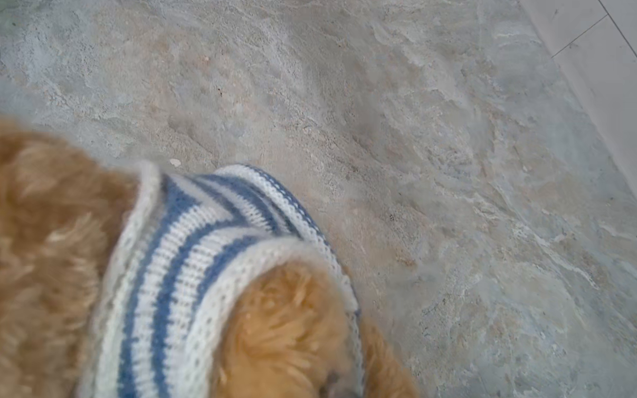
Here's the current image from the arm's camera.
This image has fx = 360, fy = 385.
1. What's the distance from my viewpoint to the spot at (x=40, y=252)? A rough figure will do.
Approximately 7 centimeters.
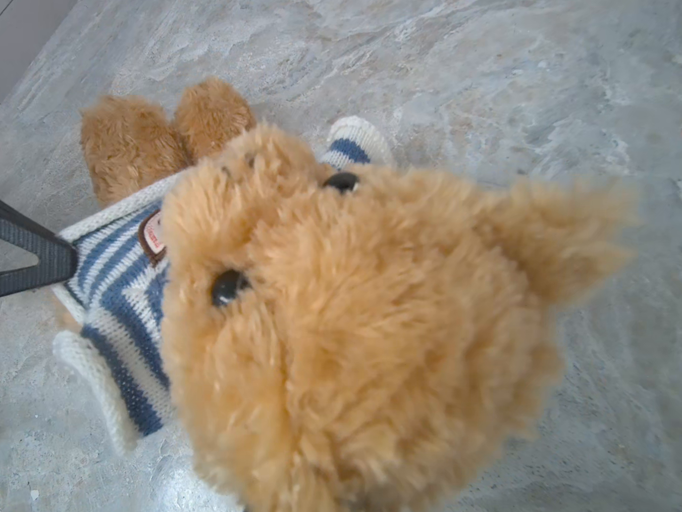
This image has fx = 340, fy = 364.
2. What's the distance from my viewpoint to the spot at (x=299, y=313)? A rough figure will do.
Approximately 7 centimeters.
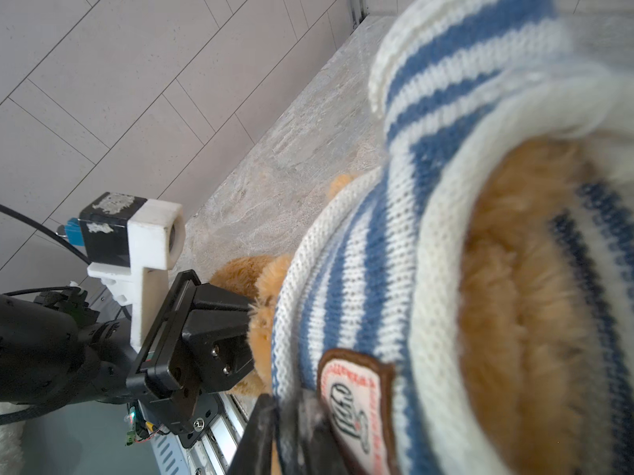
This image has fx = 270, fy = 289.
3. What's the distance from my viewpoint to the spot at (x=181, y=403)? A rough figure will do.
Approximately 15 centimeters.
